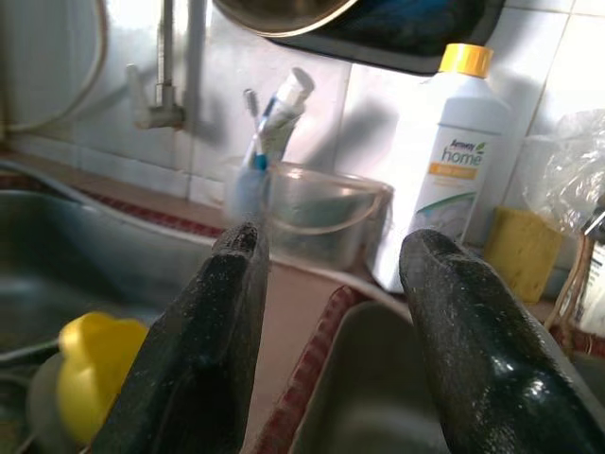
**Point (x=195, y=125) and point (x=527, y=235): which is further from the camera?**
Point (x=195, y=125).

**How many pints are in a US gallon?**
8 pints

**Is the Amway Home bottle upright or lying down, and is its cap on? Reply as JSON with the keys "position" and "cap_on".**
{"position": "upright", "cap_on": true}

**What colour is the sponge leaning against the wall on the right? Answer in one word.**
Yellow

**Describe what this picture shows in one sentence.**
Two dark gripper fingers reach over a tiled sink area with metal basins, a clear plastic tub, a toothbrush and tube, a cleaning product bottle and a sponge.

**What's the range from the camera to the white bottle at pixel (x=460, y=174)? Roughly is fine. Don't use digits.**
Thirty-three centimetres.

